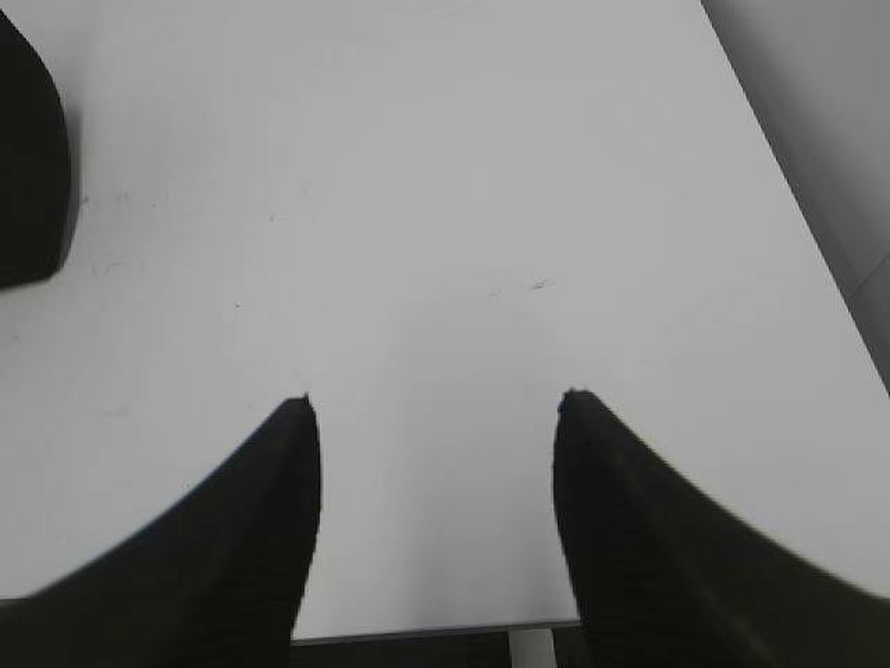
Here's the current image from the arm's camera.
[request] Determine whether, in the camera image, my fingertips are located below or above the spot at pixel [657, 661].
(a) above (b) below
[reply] a
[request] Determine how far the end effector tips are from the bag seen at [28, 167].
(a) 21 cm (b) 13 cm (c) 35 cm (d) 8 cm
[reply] c
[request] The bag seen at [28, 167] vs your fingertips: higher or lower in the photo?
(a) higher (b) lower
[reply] a
